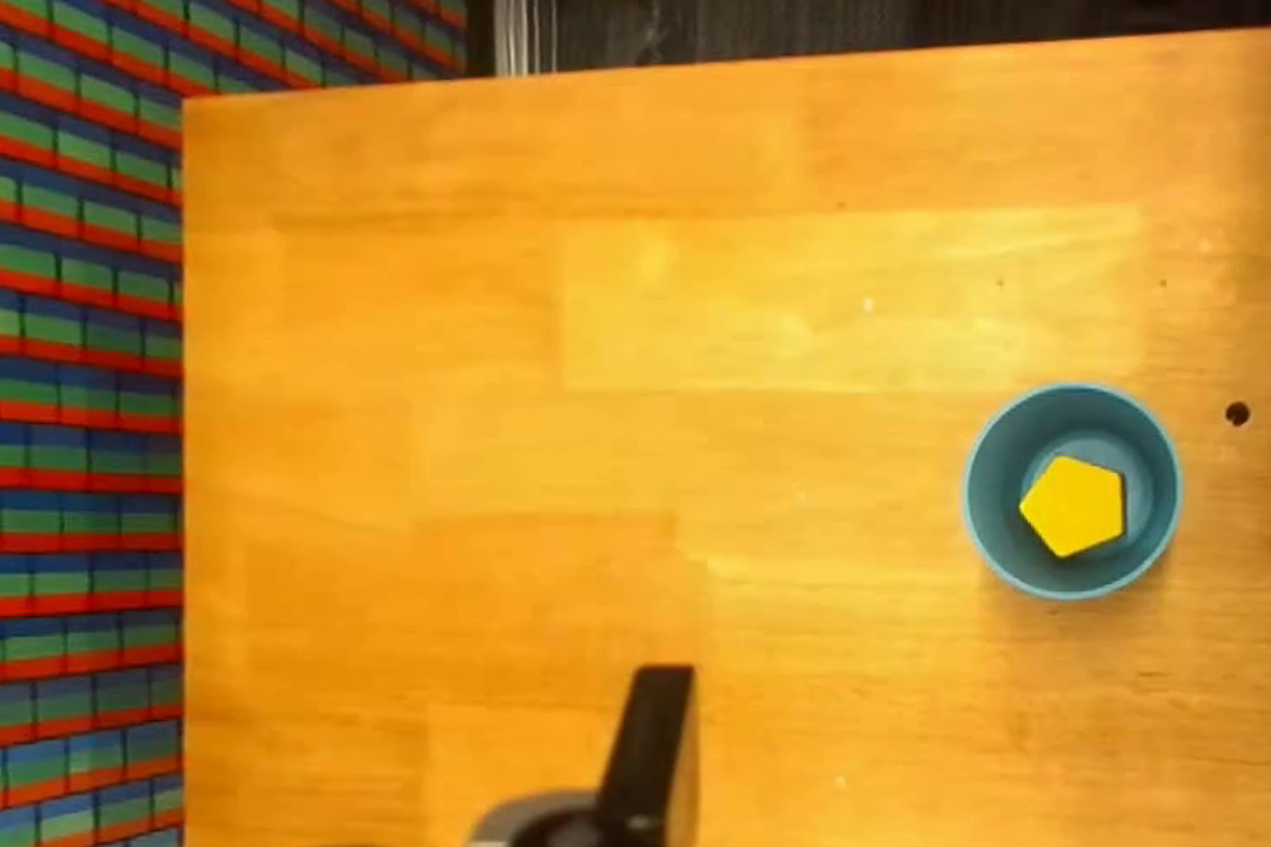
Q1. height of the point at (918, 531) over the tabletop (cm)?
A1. Its height is 0.0 cm.

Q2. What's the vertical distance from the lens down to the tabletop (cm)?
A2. The camera is at 54.9 cm.

